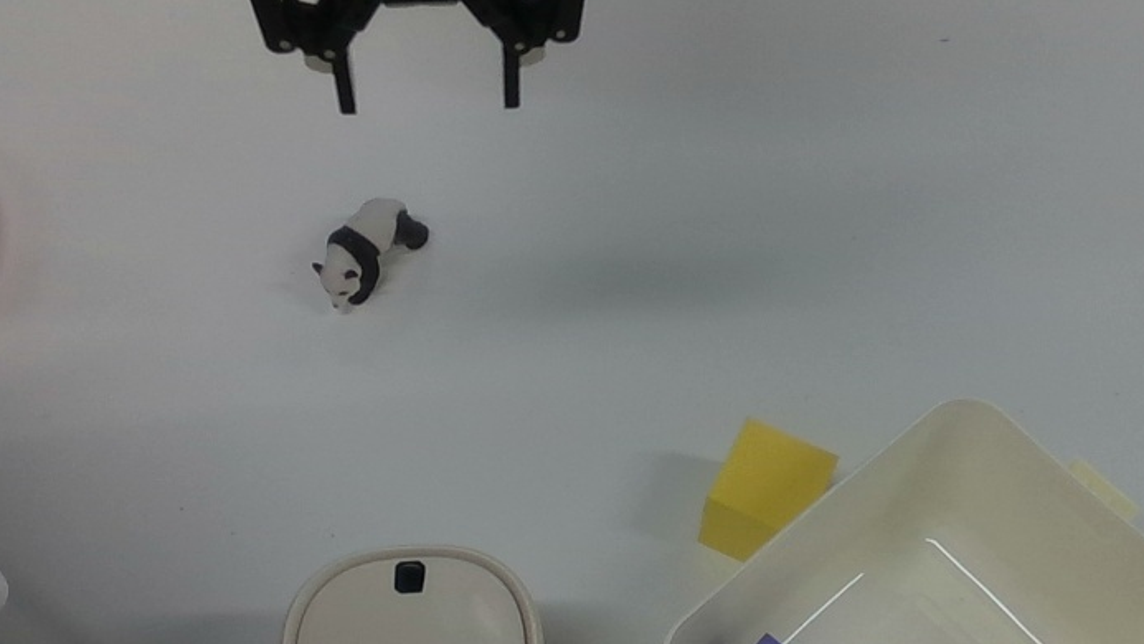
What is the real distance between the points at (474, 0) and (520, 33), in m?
0.033
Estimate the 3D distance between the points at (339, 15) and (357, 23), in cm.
0.9
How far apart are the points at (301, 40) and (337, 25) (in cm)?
2.8
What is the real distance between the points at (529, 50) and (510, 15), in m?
0.022
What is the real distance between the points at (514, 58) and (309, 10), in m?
0.090
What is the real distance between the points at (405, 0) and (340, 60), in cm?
4.6
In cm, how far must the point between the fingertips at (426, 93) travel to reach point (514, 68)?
4.9
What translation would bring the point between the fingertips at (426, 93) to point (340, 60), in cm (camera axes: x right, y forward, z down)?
-3.2, -4.0, -0.3
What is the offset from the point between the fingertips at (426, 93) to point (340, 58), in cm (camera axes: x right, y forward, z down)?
-3.2, -4.0, -0.4
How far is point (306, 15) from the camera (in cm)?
63.0
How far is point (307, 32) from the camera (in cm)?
62.9
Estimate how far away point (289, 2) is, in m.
0.629
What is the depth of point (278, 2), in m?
0.605
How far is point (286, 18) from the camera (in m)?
0.614
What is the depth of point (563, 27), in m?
0.633
